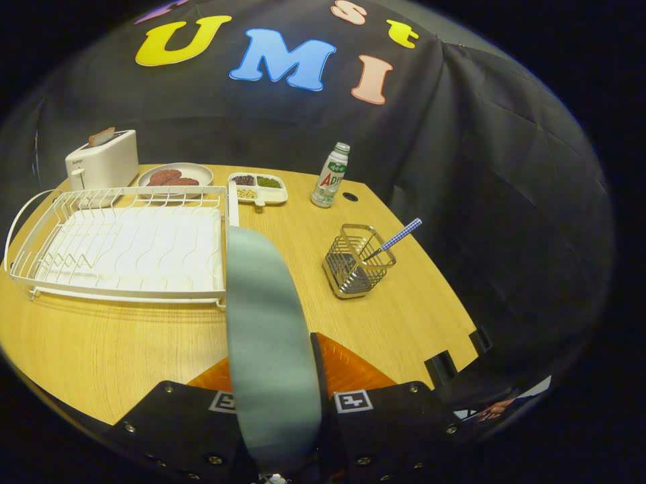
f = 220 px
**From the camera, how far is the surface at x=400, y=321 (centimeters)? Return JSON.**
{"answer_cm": 34.7}

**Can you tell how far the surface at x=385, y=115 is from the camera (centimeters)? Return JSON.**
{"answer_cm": 80.7}

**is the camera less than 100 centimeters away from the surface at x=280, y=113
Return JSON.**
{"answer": true}

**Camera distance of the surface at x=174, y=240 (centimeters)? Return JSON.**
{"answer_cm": 32.4}

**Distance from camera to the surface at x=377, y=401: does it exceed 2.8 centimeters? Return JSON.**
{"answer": true}

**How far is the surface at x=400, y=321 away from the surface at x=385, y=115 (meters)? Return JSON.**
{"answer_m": 0.938}

